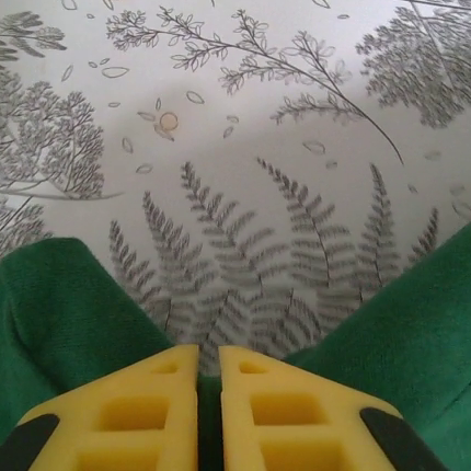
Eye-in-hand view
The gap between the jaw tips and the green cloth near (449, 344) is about 7 centimetres.
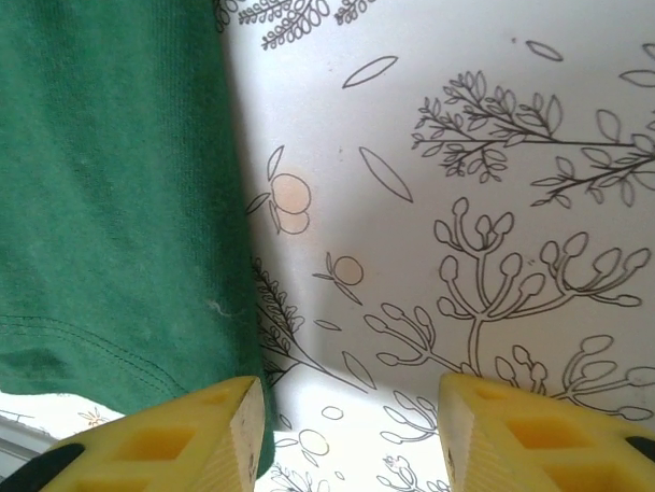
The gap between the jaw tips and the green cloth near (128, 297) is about 6 centimetres.
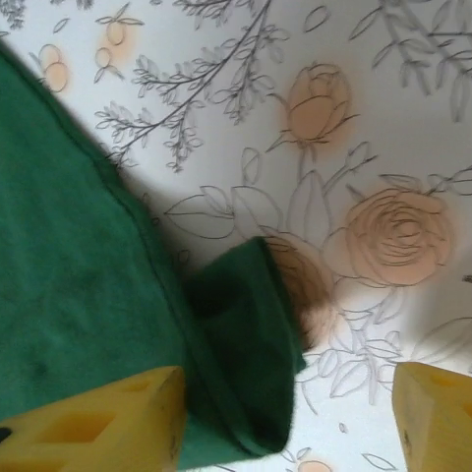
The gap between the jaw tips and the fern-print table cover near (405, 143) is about 6 centimetres.
